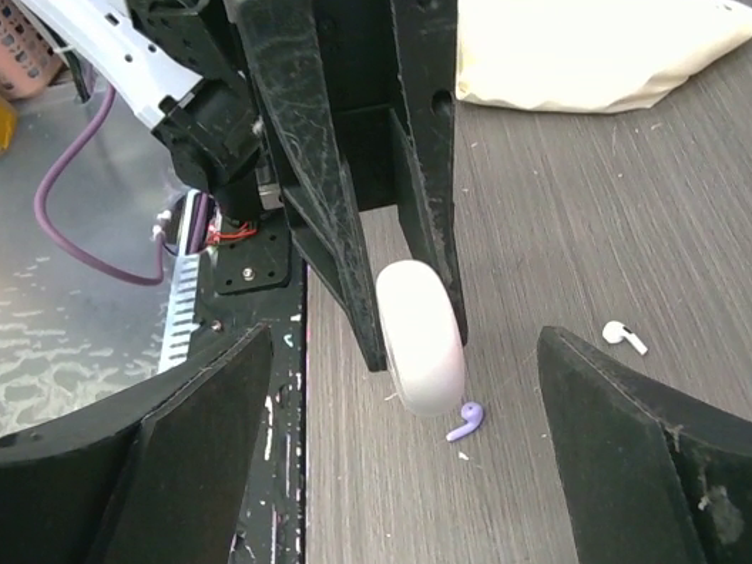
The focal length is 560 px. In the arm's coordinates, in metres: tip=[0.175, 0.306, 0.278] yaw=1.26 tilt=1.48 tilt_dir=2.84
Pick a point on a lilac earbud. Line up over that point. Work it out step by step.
Lilac earbud: at (470, 412)
Where the gripper would land: (410, 357)
Offset right in the image: about 0.005 m
Offset up in the image: about 0.071 m, ignoring height (the point only appears below the landing spot because of the viewpoint)
Image right, in the arm's axes = (cos(yaw), sin(yaw)) = (cos(1.26), sin(1.26)) = (0.306, 0.952)
Image up, in the arm's axes = (-sin(yaw), cos(yaw)) = (-0.952, 0.306)
Move = offset right * image right + offset up * image up = 0.005 * (0.306, 0.952) + 0.071 * (-0.952, 0.306) = (-0.066, 0.026) m
Target = tip + move = (0.175, 0.306) + (-0.066, 0.026) = (0.109, 0.332) m
Length of the move = sqrt((-0.066)^2 + 0.026^2) = 0.071 m
Lined up before the move (within 0.02 m)? 0.071 >= 0.02, so no
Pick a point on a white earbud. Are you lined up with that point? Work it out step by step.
White earbud: at (615, 333)
Where the gripper would land: (410, 357)
Offset right in the image: about 0.114 m
Offset up in the image: about 0.123 m
Image right, in the arm's axes = (cos(yaw), sin(yaw)) = (cos(1.26), sin(1.26)) = (0.306, 0.952)
Image up, in the arm's axes = (-sin(yaw), cos(yaw)) = (-0.952, 0.306)
Move = offset right * image right + offset up * image up = 0.114 * (0.306, 0.952) + 0.123 * (-0.952, 0.306) = (-0.082, 0.146) m
Target = tip + move = (0.175, 0.306) + (-0.082, 0.146) = (0.093, 0.452) m
Length of the move = sqrt((-0.082)^2 + 0.146^2) = 0.167 m
Lined up (within 0.02 m)? 0.167 >= 0.02, so no
